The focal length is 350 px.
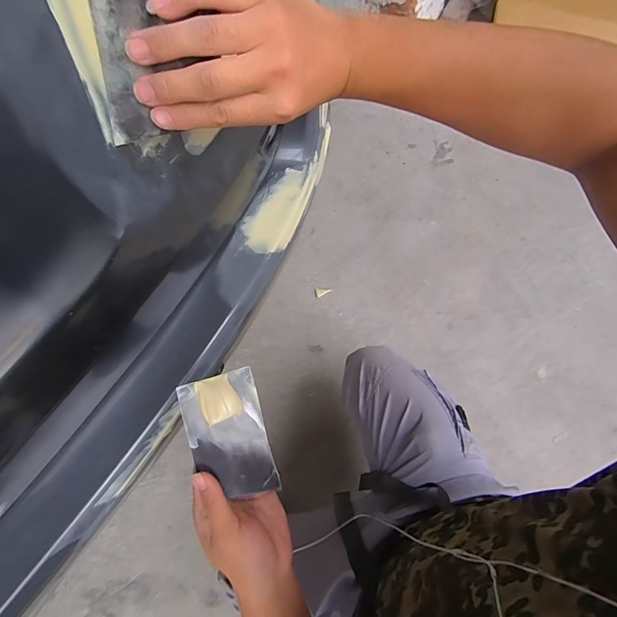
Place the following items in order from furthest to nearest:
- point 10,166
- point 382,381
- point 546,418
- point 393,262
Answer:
point 393,262 → point 546,418 → point 382,381 → point 10,166

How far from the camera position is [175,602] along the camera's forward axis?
0.798m

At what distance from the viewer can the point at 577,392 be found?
0.922 meters

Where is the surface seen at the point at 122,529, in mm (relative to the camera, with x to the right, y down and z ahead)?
(-451, 538, 847)

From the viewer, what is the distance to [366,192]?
1214 millimetres

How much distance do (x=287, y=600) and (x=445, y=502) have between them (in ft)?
1.044

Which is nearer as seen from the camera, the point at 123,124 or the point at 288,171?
the point at 123,124

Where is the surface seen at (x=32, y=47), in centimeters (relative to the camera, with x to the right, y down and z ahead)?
(-15.5, -14.6, 19.6)

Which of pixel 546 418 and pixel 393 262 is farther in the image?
pixel 393 262

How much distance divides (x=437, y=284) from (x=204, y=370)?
2.748 ft

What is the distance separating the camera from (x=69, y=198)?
0.830 ft

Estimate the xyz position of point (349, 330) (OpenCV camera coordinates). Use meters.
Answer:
(0.120, 0.064, 1.022)

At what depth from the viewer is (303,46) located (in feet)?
0.765

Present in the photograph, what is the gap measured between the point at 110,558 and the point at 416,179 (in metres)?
1.400

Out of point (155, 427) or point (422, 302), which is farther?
point (422, 302)

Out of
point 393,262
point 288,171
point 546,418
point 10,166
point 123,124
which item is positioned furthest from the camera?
point 393,262

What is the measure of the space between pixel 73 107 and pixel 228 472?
0.320 metres

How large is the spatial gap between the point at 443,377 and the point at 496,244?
49.4 centimetres

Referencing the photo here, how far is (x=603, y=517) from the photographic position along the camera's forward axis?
23.0cm

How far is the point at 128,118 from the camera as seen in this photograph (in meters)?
0.244

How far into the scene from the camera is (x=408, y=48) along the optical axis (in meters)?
0.258

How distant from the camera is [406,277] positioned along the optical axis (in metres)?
1.103

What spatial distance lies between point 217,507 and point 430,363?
0.818 meters
